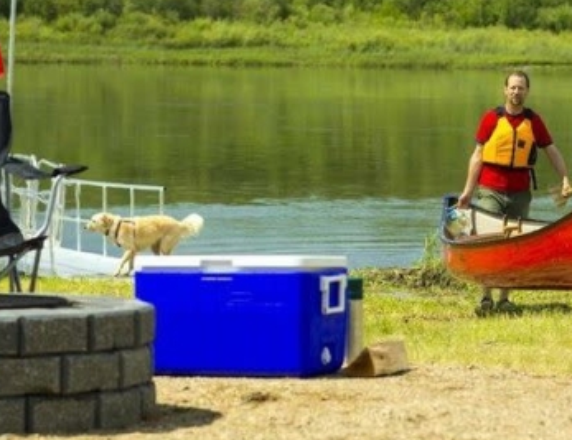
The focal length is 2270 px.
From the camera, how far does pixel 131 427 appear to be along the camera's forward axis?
734 centimetres

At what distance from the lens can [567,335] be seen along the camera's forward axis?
10316mm

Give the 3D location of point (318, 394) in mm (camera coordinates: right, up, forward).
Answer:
(116, -616, 8025)

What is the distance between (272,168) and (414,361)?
26600 millimetres

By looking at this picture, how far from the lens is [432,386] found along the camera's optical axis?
8184mm

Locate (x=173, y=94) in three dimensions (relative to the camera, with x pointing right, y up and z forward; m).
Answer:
(-3.36, 3.76, 68.18)

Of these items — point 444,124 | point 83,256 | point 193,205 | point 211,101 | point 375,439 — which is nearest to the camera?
point 375,439

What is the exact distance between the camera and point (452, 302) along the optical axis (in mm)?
14397

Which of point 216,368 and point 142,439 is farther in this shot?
point 216,368

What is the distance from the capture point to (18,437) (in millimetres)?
7043

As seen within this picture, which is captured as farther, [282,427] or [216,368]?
[216,368]

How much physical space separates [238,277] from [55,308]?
1.42m

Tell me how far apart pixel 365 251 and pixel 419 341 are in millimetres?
11750

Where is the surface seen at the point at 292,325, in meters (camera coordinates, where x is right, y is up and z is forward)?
(0.02, -0.40, 8.59)

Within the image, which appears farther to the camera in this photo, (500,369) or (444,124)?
(444,124)

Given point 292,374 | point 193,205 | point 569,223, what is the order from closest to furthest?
point 292,374, point 569,223, point 193,205

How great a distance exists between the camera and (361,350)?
8.91 metres

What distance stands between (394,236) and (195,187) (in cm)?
787

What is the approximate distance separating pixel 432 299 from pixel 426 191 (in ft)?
54.9

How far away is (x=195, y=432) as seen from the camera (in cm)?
717

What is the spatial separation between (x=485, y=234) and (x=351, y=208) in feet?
50.3

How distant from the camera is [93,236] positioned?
22.2 metres

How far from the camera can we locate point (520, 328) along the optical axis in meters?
10.9
